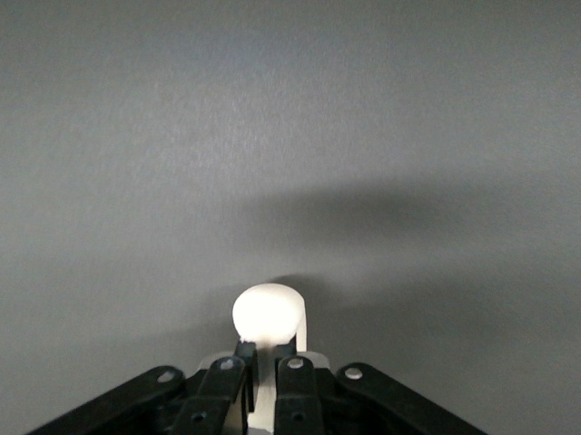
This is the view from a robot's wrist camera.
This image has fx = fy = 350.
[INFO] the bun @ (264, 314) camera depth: 143mm
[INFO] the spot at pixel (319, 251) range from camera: 182mm
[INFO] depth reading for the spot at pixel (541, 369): 187mm
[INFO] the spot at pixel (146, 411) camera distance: 100mm
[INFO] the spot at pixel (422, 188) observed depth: 176mm
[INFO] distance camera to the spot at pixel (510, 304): 183mm
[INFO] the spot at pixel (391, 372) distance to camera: 190mm
